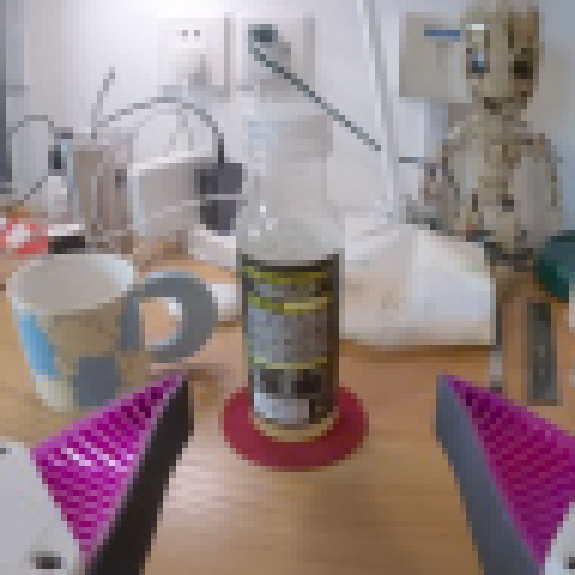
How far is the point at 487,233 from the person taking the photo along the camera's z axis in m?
0.437

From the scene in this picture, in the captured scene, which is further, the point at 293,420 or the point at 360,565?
the point at 293,420

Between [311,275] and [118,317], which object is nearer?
[311,275]

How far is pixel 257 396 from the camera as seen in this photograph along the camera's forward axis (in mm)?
301

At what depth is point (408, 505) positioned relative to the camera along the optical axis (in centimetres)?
26.0

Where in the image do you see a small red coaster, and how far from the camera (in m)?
(299, 450), 0.300 m

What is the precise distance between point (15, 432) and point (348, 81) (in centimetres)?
46.6

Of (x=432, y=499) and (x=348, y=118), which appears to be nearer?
(x=432, y=499)

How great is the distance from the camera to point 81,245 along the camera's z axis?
45.0cm

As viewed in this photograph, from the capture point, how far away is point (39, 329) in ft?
0.907

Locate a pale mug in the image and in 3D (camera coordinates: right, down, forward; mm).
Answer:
(75,317), at (-116, 21, 277)

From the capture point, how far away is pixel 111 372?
303 mm

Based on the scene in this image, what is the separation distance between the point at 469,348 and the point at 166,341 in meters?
0.222

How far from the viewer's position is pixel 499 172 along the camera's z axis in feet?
1.361

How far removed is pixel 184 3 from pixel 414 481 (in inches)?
21.17

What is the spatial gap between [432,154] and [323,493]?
0.385 metres

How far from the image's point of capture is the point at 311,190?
240 millimetres

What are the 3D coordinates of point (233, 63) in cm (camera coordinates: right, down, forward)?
(-6.3, -24.7, 55.1)

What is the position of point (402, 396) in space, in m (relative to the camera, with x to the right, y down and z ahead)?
(0.075, 0.075, 0.343)
